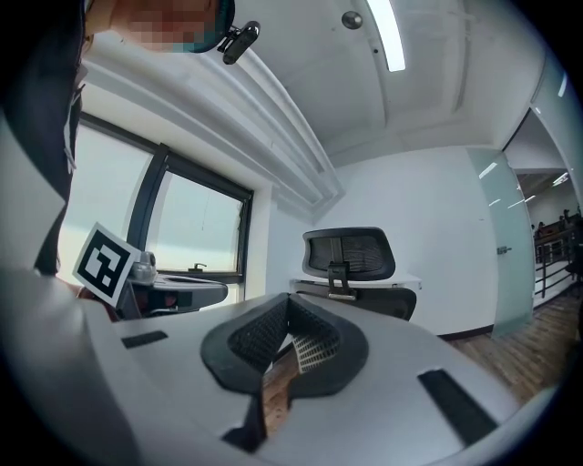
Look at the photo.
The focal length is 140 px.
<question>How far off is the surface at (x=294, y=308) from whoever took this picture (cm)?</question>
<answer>9.5cm.</answer>
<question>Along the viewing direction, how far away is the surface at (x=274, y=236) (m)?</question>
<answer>1.231m.</answer>
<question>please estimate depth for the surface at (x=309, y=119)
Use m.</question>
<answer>1.876m.</answer>
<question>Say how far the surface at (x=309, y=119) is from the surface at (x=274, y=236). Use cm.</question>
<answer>201.4cm.</answer>
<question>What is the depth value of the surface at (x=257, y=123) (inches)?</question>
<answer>33.2in.</answer>
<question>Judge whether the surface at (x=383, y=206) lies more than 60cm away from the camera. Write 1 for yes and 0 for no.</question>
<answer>1</answer>
